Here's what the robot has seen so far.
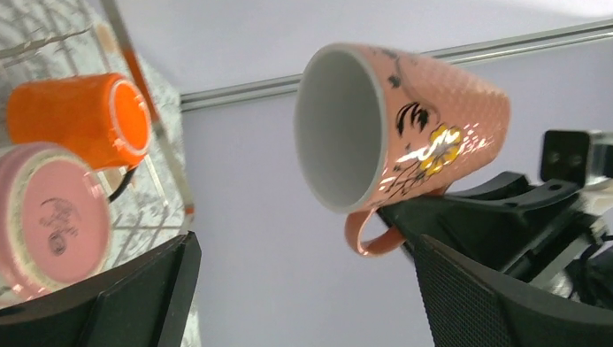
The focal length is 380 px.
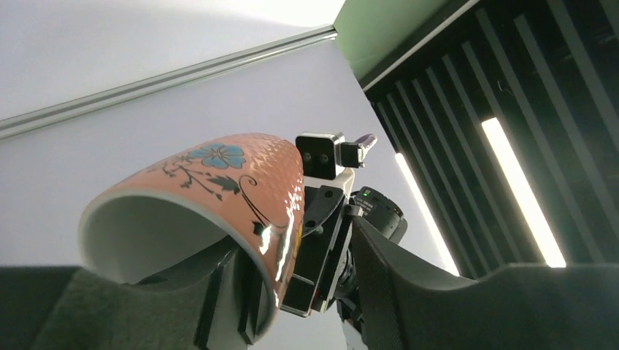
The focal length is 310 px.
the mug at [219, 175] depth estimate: 0.114 m
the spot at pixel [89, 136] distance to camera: 0.682 m
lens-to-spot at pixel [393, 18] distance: 2.395 m
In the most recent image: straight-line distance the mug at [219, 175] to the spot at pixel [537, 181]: 3.021 m
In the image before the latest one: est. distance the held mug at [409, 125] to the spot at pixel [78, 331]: 0.133 m
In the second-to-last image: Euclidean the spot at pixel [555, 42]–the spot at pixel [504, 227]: 0.755 m
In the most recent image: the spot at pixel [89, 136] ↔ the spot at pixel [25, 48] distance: 0.237 m
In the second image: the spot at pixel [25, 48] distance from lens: 0.477 m
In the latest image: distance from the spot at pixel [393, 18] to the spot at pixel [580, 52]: 1.275 m
